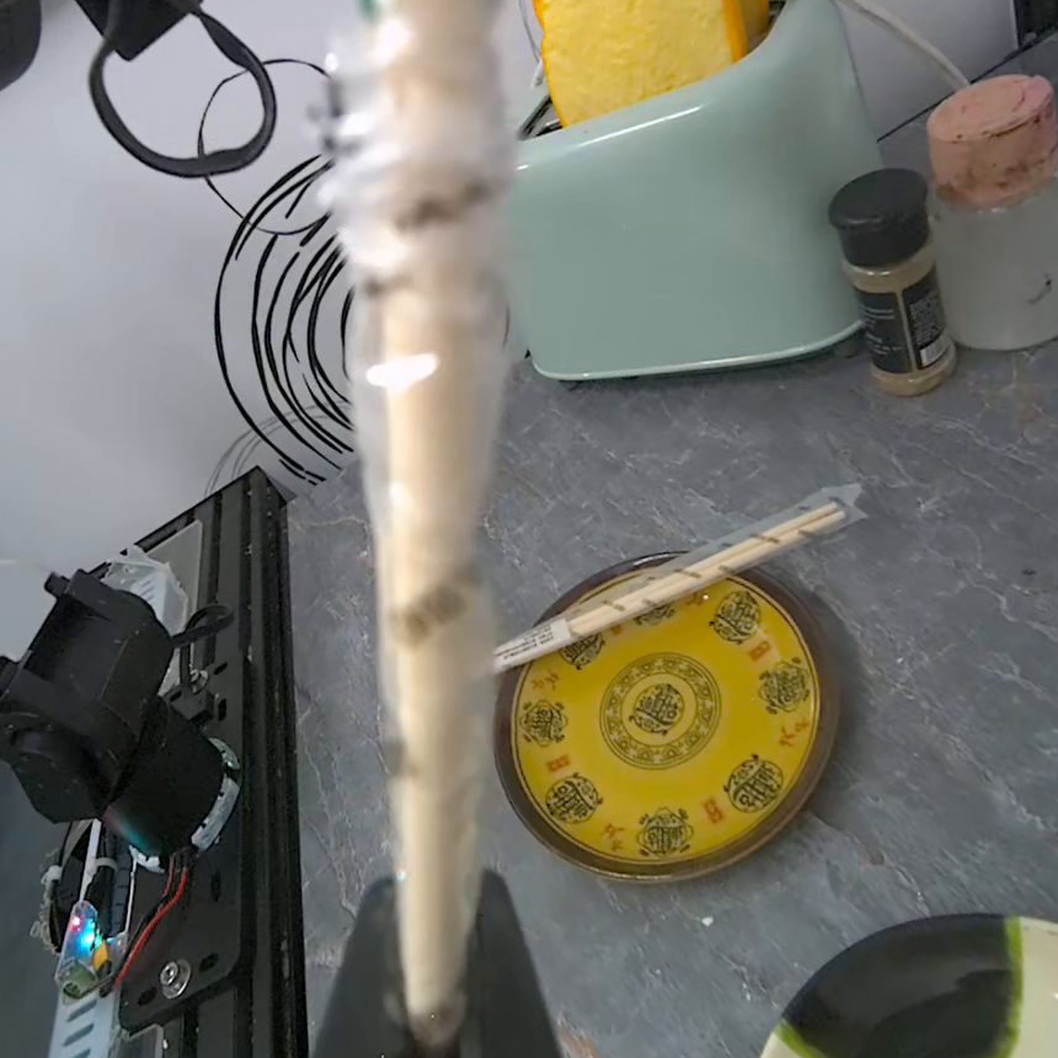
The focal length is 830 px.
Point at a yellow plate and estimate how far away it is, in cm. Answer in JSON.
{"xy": [663, 728], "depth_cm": 36.2}
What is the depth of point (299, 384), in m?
0.70
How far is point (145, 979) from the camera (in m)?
0.39
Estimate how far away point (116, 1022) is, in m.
0.39
